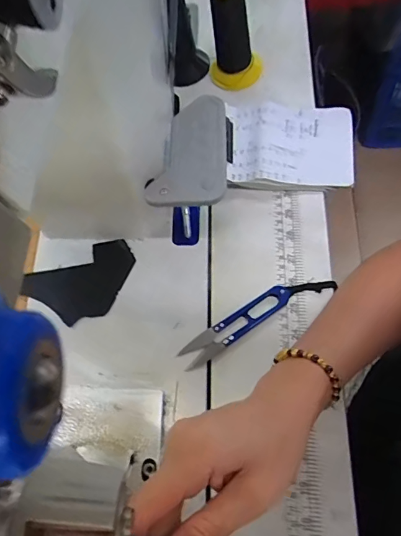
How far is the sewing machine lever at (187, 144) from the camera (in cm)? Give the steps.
Edges: (199, 96), (199, 206)
Physical span ≈ 9.8 cm
Span in the image = 206 - 96 = 110 px
Focal length ≈ 430 px
Depth = focal length * physical span / span in the image = 430 * 9.8 / 110 = 38.3 cm
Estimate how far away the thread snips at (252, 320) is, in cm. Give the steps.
Edges: (186, 370), (336, 283)
Physical span ≈ 16.5 cm
Span in the image = sqrt((336 - 186)^2 + (370 - 283)^2) = 173 px
Depth = focal length * physical span / span in the image = 430 * 16.5 / 173 = 41.0 cm
